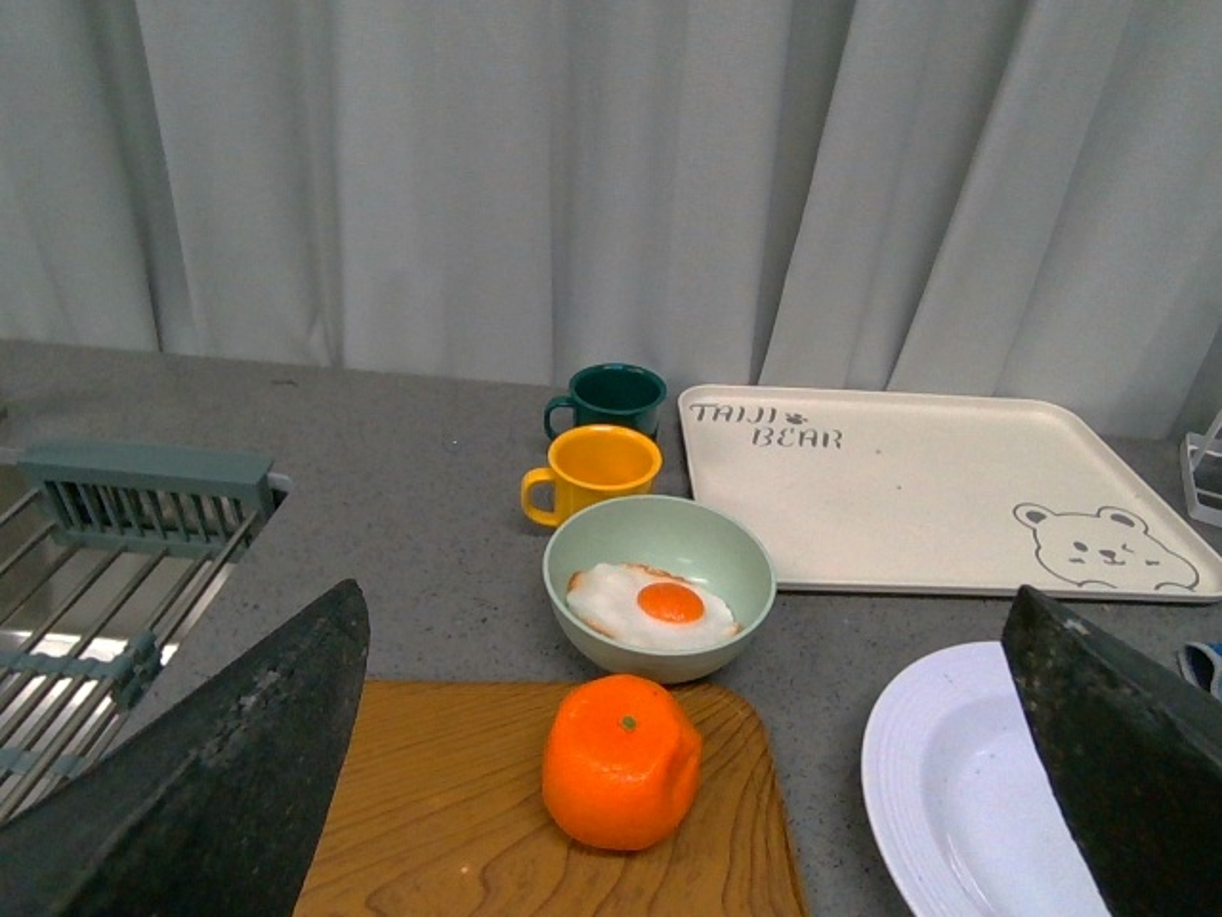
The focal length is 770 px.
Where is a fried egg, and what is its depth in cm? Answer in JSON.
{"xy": [652, 610], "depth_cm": 45.0}
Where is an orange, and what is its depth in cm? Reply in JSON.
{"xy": [621, 755], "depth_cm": 31.9}
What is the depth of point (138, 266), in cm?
71.6
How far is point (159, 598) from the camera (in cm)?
55.8
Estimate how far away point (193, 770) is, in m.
0.07
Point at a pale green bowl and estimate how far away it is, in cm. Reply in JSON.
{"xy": [680, 535], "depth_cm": 49.2}
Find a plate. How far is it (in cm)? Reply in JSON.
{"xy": [871, 491], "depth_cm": 60.9}
